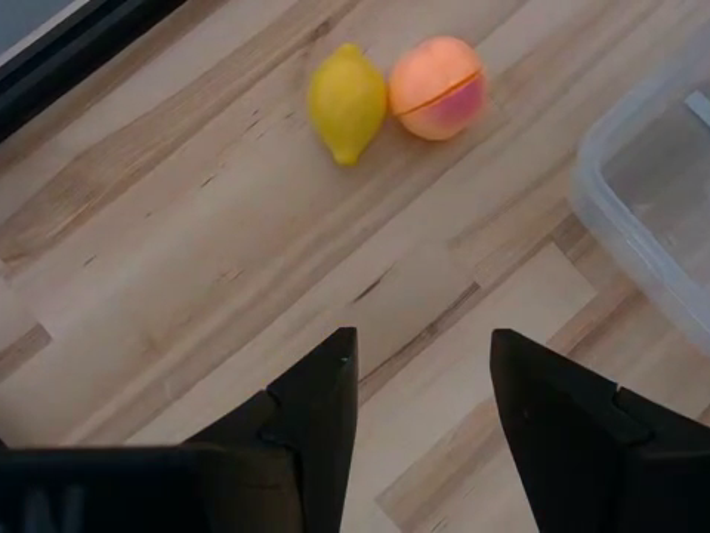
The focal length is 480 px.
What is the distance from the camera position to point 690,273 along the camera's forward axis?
0.275 metres

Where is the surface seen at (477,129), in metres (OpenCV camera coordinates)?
(0.074, -0.082, 0.284)

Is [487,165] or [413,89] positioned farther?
[487,165]

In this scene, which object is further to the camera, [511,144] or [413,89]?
[511,144]

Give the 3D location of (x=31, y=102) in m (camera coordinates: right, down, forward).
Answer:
(-0.181, -0.092, 0.279)

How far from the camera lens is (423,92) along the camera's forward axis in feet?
0.798

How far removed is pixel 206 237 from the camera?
0.279 m

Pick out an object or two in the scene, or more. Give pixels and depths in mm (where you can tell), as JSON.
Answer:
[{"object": "clear tupperware", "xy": [706, 267]}, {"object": "yellow lemon", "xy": [348, 101], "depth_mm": 248}]

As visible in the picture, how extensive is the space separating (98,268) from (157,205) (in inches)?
1.90

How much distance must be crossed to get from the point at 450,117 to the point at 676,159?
151 millimetres

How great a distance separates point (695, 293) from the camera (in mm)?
208

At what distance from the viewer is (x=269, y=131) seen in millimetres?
285

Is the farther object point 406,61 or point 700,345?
point 700,345

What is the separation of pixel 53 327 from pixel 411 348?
20.0cm

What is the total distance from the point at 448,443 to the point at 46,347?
23.1 centimetres

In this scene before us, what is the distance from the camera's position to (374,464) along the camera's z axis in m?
0.267

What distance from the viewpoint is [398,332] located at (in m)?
0.273

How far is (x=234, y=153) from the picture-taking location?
0.283 metres
